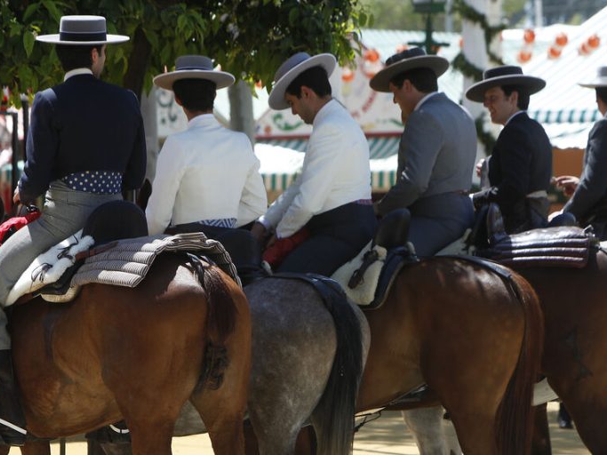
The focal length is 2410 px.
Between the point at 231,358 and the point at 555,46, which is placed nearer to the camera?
the point at 231,358

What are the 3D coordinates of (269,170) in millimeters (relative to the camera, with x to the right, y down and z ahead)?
(-629, -1067, 44914)

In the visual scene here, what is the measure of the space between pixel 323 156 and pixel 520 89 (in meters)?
3.38

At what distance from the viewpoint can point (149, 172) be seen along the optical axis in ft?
75.8

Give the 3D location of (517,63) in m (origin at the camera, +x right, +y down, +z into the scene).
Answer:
(3.97, -3.04, 44.62)

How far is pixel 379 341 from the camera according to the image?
13129 mm

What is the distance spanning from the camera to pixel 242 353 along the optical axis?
34.8 feet

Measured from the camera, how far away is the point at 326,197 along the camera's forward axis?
1386cm

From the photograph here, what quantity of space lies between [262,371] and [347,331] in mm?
463

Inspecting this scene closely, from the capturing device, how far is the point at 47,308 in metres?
11.2

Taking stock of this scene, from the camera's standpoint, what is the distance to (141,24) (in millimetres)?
17512

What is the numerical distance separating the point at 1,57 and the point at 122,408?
6.65 metres

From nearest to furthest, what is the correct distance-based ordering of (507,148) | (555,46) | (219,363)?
(219,363), (507,148), (555,46)

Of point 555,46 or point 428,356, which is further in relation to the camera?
point 555,46

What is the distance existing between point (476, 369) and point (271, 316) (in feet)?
4.20

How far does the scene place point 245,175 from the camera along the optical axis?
13.6m

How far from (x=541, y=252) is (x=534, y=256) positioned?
46 millimetres

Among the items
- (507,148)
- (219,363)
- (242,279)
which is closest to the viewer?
(219,363)

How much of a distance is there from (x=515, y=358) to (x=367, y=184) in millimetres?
1861

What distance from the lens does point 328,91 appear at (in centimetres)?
1412

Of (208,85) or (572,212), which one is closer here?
(208,85)

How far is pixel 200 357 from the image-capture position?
10380mm

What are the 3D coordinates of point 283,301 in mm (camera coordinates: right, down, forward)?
(-102, 372, 12095)
